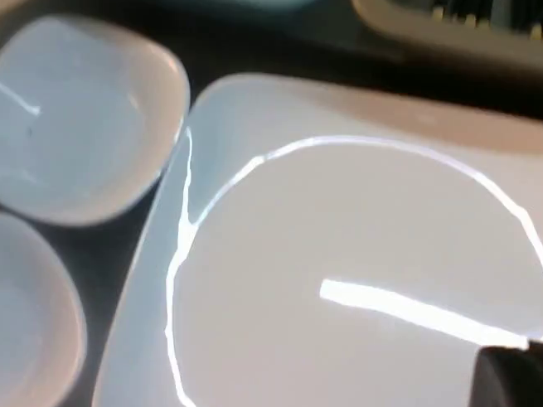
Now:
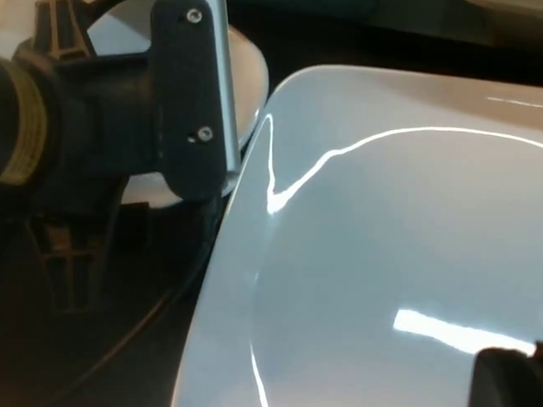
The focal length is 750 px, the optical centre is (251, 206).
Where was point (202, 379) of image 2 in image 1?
[125, 370]
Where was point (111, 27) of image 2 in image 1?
[42, 31]
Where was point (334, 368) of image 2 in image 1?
[248, 361]
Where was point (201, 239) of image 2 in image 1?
[126, 237]
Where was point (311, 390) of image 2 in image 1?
[226, 381]
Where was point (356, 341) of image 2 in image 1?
[270, 336]
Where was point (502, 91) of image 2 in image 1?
[409, 106]
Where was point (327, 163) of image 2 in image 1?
[247, 168]
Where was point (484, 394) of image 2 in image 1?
on the gripper
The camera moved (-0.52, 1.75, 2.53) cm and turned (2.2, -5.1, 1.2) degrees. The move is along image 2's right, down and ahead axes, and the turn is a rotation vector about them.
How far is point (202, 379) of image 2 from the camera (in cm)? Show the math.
Same point in image 1: (125, 370)
Lens distortion: small
Corrected for the turn = (125, 370) rotated by (-2.2, 5.1, -1.2) degrees = (196, 400)
Parallax in y = 400 − 379 = 21 px
Pixels from centre = 400 − 206 = 194 px
Depth = (focal length × move down − pixels from centre × move ahead) ÷ parallax = (750 × 1.75 − 194 × 2.53) ÷ 21 = (1312.5 − 490.82) ÷ 21 = 821.68 ÷ 21 = 39.1 cm
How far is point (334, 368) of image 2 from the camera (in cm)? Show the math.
Same point in image 1: (248, 361)
Lens distortion: small
Corrected for the turn = (248, 361) rotated by (-2.2, 5.1, -1.2) degrees = (319, 391)
Parallax in y = 391 − 368 = 23 px
Pixels from centre = 391 − 206 = 185 px
Depth = (focal length × move down − pixels from centre × move ahead) ÷ parallax = (750 × 1.75 − 185 × 2.53) ÷ 23 = (1312.5 − 468.05) ÷ 23 = 844.45 ÷ 23 = 36.7 cm
